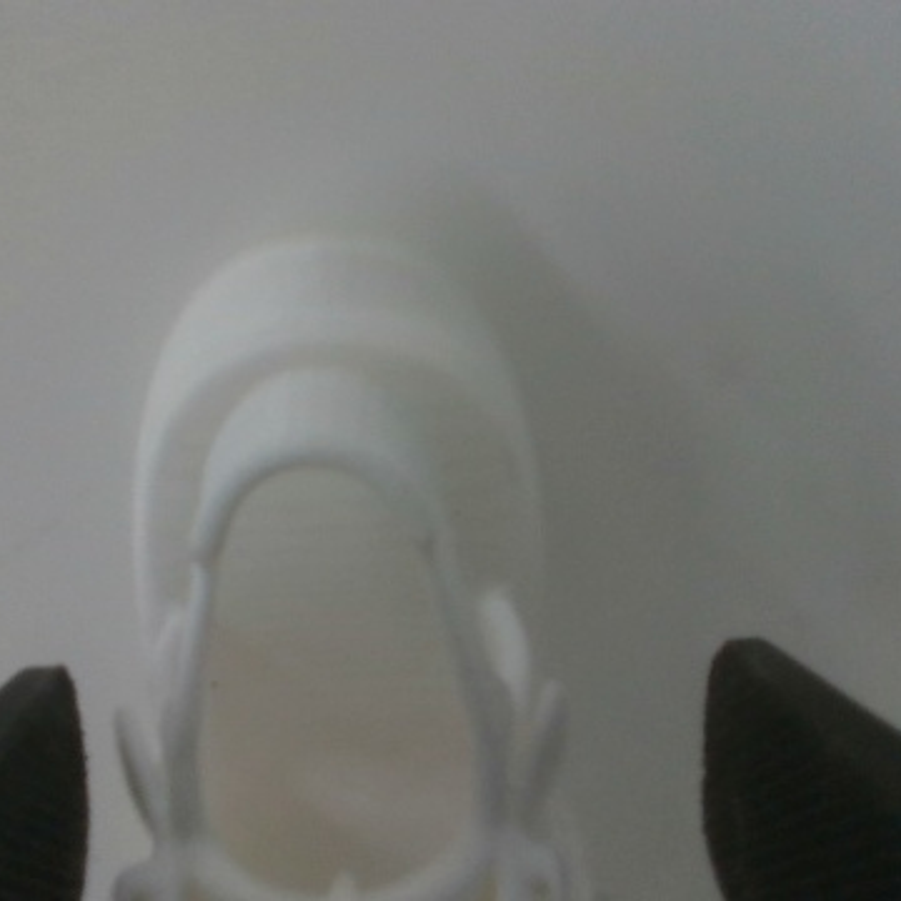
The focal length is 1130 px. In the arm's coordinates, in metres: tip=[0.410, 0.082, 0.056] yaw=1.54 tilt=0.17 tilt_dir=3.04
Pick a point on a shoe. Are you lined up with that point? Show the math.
Shoe: pixel (331, 601)
Going straight down, the gripper lands at: (401, 587)
Gap right in the image ≈ -0.010 m
Gap up in the image ≈ -0.002 m
Image right, in the arm's axes = (cos(yaw), sin(yaw)) = (cos(1.54), sin(1.54)) = (0.031, 1.000)
Image up, in the arm's axes = (-sin(yaw), cos(yaw)) = (-1.000, 0.031)
Move = gap right * image right + gap up * image up = -0.010 * (0.031, 1.000) + (-0.002) * (-1.000, 0.031) = (0.002, -0.010) m
New position = tip + move = (0.410, 0.082) + (0.002, -0.010) = (0.412, 0.072) m
Length of the move = sqrt(0.002^2 + (-0.010)^2) = 0.010 m
Lined up (within 0.02 m)? 0.010 < 0.02, so yes
